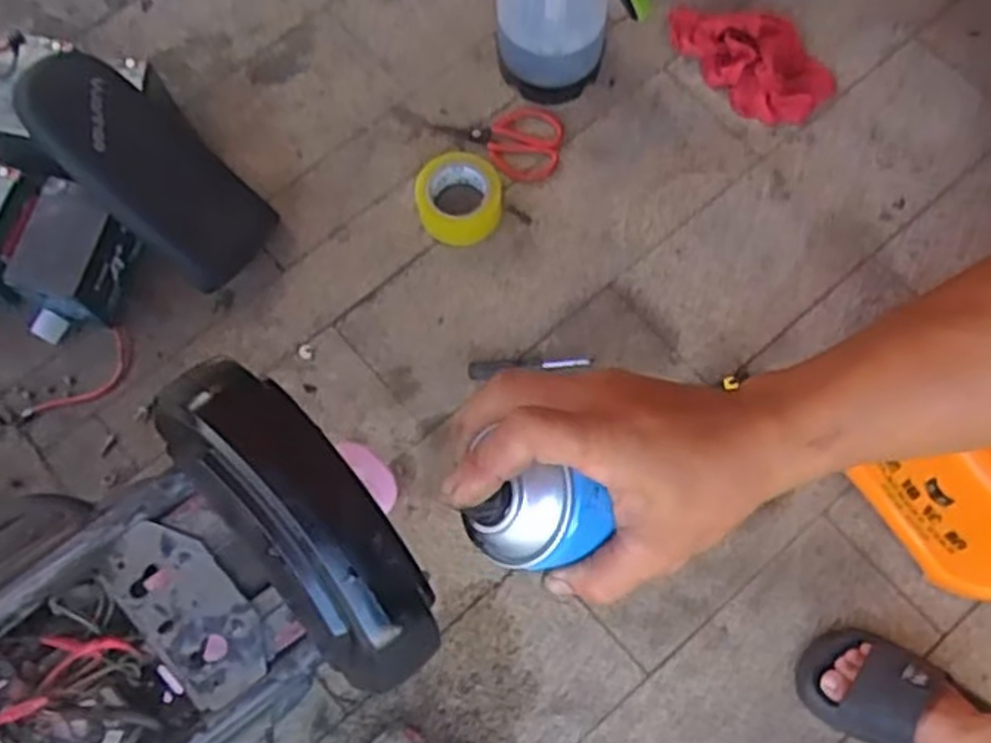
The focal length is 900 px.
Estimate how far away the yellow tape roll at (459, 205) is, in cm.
119.2
